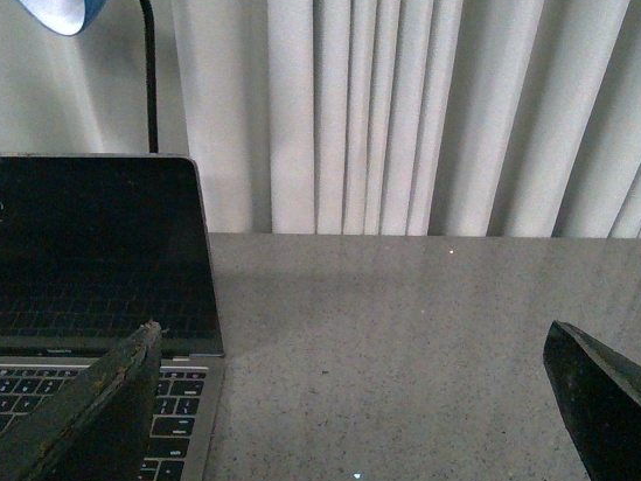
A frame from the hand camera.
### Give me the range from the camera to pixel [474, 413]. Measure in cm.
The range from the camera to pixel [474, 413] is 39.7 centimeters.

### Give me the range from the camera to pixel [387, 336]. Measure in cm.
The range from the camera to pixel [387, 336] is 47.4 centimeters.

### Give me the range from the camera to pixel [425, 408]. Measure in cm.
The range from the camera to pixel [425, 408] is 40.0 centimeters.

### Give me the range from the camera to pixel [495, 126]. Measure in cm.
The range from the camera to pixel [495, 126] is 56.0 centimeters.

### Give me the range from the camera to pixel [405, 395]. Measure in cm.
The range from the camera to pixel [405, 395] is 41.1 centimeters.

